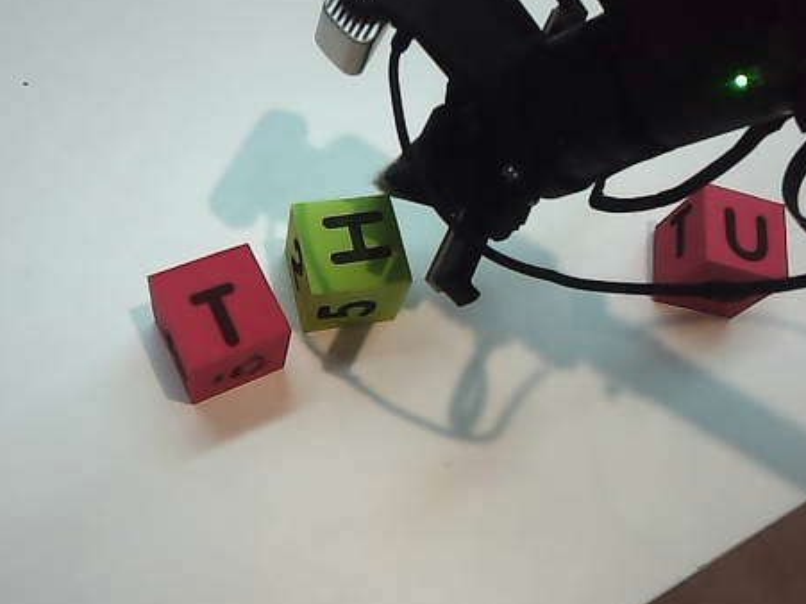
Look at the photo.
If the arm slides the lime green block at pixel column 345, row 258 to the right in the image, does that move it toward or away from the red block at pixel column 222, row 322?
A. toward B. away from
B
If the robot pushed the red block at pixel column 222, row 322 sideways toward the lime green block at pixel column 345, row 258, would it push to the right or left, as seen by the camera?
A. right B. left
A
